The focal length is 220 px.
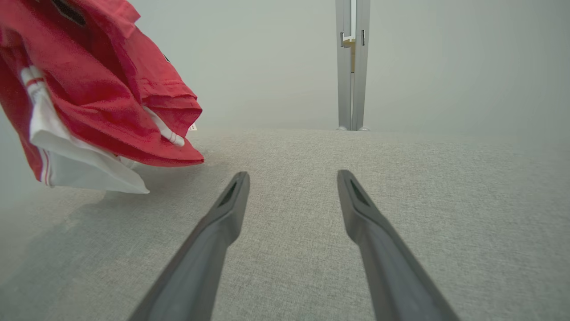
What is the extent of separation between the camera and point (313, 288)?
0.536ft

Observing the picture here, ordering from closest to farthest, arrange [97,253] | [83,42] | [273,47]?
[83,42] → [97,253] → [273,47]

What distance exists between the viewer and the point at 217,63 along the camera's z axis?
73.2 cm

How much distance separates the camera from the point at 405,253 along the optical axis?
65mm

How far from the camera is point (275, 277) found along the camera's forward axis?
0.574 feet

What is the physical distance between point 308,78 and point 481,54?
16.19 inches

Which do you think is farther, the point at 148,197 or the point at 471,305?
the point at 148,197

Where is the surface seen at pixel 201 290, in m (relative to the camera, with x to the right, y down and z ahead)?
(-0.022, 0.035, 0.059)

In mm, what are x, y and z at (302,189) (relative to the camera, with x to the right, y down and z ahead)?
(22, 34, 255)

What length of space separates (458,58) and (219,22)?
0.649 metres

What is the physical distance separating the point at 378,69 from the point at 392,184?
1.450 ft

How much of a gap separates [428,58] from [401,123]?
0.175m

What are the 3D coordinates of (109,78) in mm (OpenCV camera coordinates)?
(-165, -77, 203)

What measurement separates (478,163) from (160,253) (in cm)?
36.9

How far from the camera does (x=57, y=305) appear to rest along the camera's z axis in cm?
18.8

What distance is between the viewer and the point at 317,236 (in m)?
0.199

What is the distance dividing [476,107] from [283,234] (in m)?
0.612

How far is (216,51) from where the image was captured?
71.2 centimetres

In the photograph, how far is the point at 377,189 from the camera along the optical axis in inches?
9.41

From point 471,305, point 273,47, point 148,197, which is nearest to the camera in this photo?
point 471,305

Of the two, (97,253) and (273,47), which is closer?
(97,253)

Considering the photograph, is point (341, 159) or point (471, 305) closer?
point (471, 305)

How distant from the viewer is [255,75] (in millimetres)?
706
